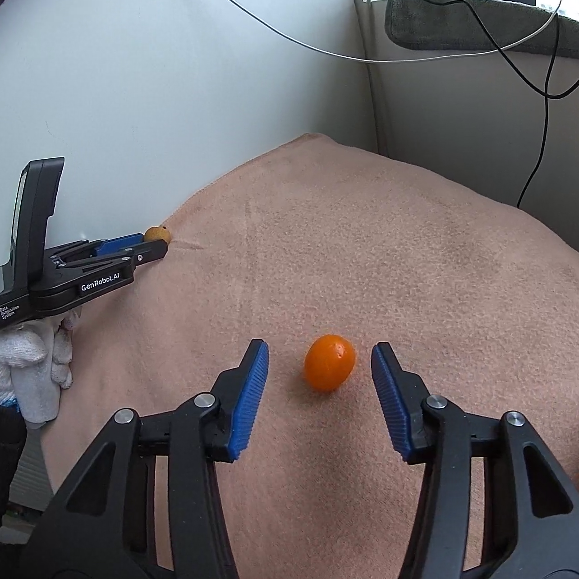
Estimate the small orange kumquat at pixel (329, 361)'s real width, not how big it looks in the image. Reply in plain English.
A gripper closing on the small orange kumquat at pixel (329, 361) needs an opening of about 2.4 cm.
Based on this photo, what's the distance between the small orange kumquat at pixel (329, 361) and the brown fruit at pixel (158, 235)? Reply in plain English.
Measured point to point, the small orange kumquat at pixel (329, 361) and the brown fruit at pixel (158, 235) are 21.9 cm apart.
